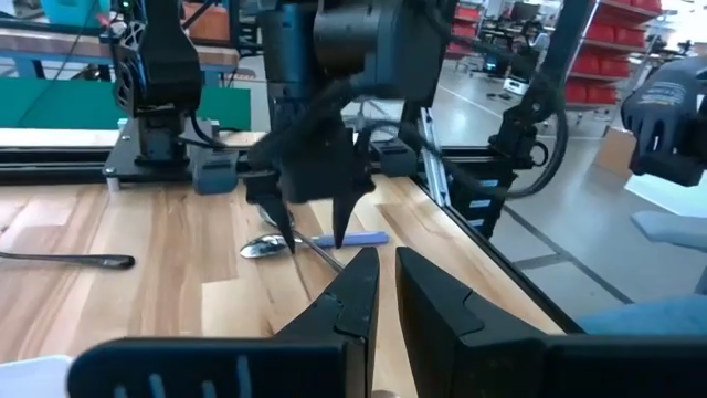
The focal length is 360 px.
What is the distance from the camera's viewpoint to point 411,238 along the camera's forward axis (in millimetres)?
438

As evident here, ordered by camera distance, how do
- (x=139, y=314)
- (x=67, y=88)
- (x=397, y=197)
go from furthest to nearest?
(x=67, y=88) > (x=397, y=197) > (x=139, y=314)

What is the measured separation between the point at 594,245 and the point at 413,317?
101.52 inches

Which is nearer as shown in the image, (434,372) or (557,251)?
(434,372)

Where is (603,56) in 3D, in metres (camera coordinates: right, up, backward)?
(2.873, 1.682, -4.099)

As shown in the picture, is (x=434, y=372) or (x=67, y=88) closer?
(x=434, y=372)

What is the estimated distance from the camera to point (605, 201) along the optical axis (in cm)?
281.6

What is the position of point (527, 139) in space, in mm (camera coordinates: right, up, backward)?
(325, 118, -675)

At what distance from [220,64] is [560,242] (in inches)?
82.52

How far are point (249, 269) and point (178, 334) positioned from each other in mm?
89

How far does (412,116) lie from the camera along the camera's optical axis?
0.554m

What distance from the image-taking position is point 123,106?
426 mm

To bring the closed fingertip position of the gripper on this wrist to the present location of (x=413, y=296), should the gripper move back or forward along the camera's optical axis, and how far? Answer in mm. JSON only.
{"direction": "back", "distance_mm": 28}

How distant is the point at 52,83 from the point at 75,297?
4.140 feet

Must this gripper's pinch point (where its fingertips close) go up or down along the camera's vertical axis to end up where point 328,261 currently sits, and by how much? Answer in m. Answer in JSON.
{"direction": "down", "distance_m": 0.043}

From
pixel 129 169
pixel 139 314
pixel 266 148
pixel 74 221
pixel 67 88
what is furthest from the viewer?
pixel 67 88

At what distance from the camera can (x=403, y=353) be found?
0.292 m

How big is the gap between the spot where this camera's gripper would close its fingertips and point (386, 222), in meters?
0.355

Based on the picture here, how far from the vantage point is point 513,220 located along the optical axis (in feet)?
7.653

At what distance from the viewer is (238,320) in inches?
11.67

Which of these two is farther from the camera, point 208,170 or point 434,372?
point 208,170

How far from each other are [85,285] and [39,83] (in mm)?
1263

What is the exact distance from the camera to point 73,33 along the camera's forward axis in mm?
1266

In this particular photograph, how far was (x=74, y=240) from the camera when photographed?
35.0 cm

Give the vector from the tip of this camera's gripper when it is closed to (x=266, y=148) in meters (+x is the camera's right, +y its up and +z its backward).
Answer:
(-0.075, 0.058, -0.151)

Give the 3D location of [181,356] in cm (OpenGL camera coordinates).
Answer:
(-1.7, -1.5, -3.4)

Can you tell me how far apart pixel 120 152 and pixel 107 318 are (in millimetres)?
275
